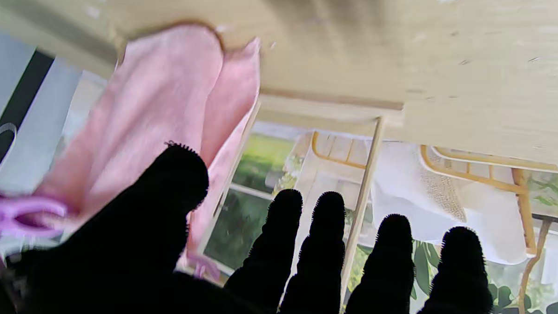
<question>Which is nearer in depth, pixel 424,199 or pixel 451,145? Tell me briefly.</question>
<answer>Going with pixel 451,145.</answer>
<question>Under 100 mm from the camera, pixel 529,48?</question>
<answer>no</answer>
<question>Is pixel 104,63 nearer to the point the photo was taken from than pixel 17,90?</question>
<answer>yes</answer>
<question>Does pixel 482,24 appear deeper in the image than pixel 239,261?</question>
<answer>no</answer>
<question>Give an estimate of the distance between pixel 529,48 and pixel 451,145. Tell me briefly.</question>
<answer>The distance is about 273 mm.</answer>
